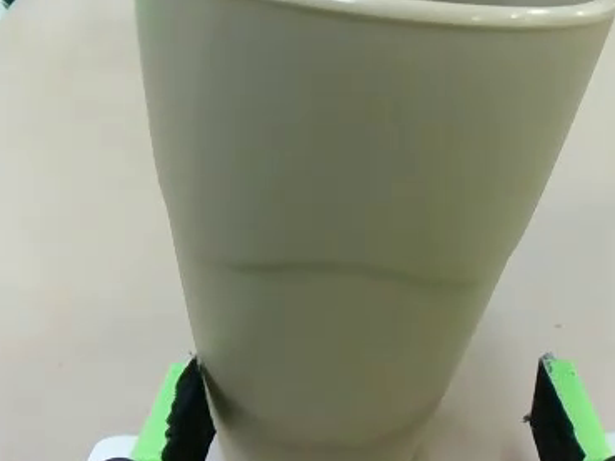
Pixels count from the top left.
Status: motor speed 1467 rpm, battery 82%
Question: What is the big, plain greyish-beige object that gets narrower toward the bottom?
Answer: It is a cup.

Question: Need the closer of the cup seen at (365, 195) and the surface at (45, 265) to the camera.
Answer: the cup seen at (365, 195)

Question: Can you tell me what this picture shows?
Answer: A close-up view of a plain greyish-beige cup on a pale surface, with the green and black tips of a gripper on either side near the bottom.

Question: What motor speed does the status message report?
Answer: 1467 rpm

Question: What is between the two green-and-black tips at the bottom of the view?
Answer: A plain cup is between the two green-and-black gripper tips.

